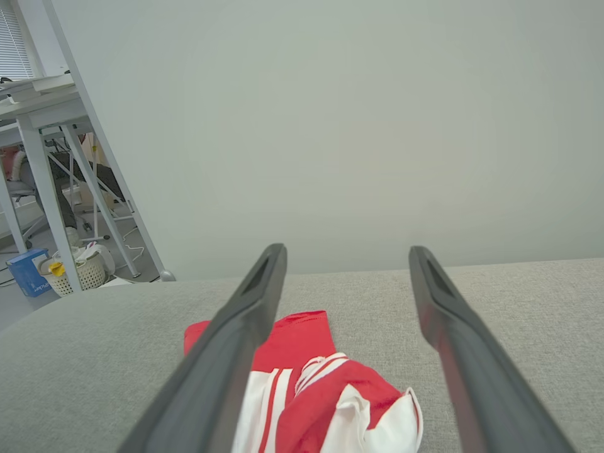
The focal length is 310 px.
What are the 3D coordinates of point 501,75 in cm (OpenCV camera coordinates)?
(28.9, -22.0, 41.6)

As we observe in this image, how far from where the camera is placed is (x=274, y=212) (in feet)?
2.16

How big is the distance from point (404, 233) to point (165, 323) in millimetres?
413

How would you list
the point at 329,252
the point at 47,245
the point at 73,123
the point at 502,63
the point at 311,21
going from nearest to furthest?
the point at 502,63 < the point at 311,21 < the point at 329,252 < the point at 73,123 < the point at 47,245

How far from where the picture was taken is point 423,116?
1.564 ft

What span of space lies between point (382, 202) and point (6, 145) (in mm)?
1606

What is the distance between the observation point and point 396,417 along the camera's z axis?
163mm

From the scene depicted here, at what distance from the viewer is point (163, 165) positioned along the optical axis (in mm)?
710

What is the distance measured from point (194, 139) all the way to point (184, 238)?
25.1 cm

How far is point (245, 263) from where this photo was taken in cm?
74.8

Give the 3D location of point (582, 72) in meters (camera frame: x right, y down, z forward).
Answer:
(0.390, -0.216, 0.379)

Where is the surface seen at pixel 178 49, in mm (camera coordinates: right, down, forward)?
(-222, -322, 581)

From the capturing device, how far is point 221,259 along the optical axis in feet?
2.52

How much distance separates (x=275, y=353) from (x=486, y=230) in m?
0.43

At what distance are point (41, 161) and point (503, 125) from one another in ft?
4.16

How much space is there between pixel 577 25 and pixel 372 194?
376 millimetres

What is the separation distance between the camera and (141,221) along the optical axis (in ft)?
2.66

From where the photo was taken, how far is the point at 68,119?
0.93m

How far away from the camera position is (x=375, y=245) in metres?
0.60

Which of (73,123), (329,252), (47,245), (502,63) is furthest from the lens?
(47,245)

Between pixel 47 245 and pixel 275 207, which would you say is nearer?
pixel 275 207

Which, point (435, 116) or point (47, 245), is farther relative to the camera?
point (47, 245)

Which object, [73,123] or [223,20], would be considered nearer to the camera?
[223,20]
